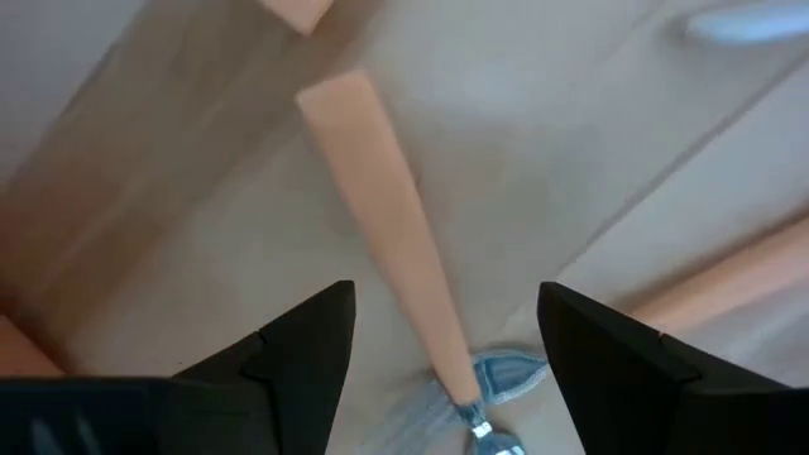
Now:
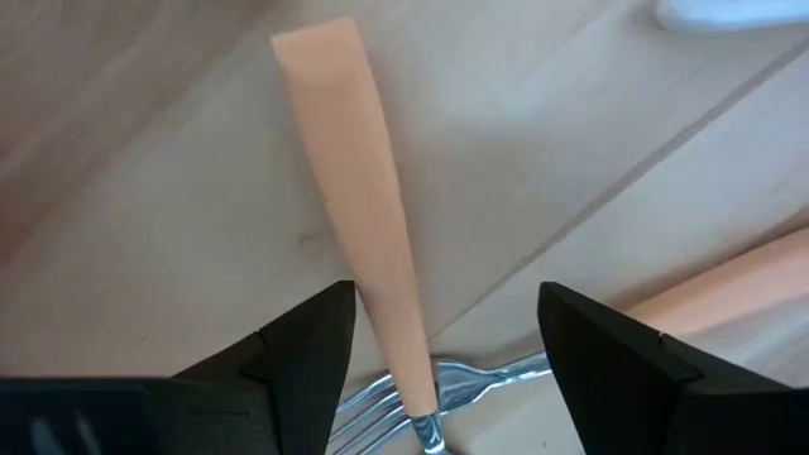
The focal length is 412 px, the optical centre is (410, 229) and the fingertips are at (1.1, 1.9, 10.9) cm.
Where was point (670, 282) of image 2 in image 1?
[692, 271]
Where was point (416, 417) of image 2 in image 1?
[459, 404]
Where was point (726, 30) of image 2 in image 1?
[746, 44]
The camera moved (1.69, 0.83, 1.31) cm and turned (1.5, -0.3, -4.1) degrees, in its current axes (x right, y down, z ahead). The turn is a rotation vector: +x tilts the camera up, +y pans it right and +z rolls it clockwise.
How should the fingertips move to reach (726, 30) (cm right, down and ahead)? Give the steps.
Match in image 1: (746, 44)
Lens distortion: small
Without the rotation = (746, 44) rotated by (-1.5, 0.3, 4.1) degrees = (758, 80)
Disparity in y = 80 − 30 = 50 px
Pixels from centre = 80 − 229 = -149 px
Depth = (focal length × move down − pixels from centre × move ahead) ÷ disparity = (412 × 0.83 − (-149) × 1.31) ÷ 50 = (341.96 − (-195.19)) ÷ 50 = 537.15 ÷ 50 = 10.7 cm
Right of the camera = (x − centre x) × depth ÷ focal length = (726 − 410) × 10.7 ÷ 412 = 8.2 cm
Down from the camera = (y − centre y) × depth ÷ focal length = (30 − 229) × 10.7 ÷ 412 = -5.2 cm
From the fingertips = (right, down, depth) − fingertips = (8.2, -5.2, 10.7) − (1.1, 1.9, 10.9) = (7.1, -7.1, -0.2) cm
If I closed now, would that point be between the fingertips? no
